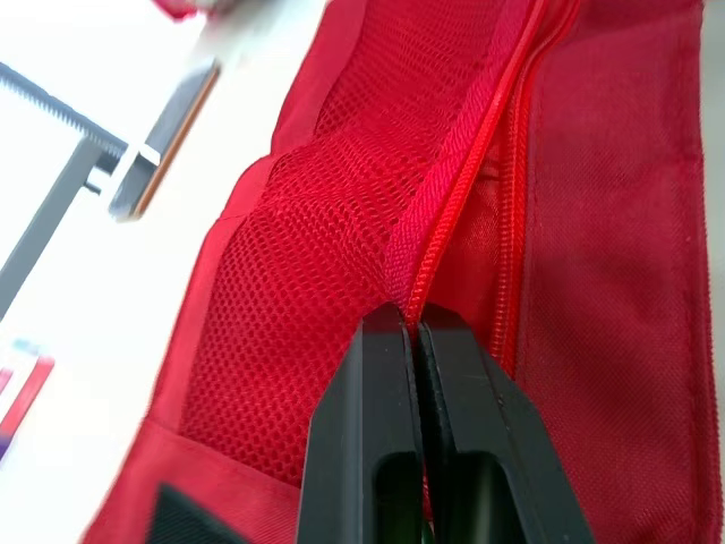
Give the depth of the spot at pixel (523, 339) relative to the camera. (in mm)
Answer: I'd estimate 104 mm.
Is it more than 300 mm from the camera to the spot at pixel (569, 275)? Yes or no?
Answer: no
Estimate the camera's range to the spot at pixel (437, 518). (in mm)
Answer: Its depth is about 63 mm.
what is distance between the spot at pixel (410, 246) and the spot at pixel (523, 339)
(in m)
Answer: 0.035 m
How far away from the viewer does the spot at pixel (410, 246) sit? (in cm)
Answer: That's 9.8 cm.
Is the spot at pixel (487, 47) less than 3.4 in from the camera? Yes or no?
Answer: no
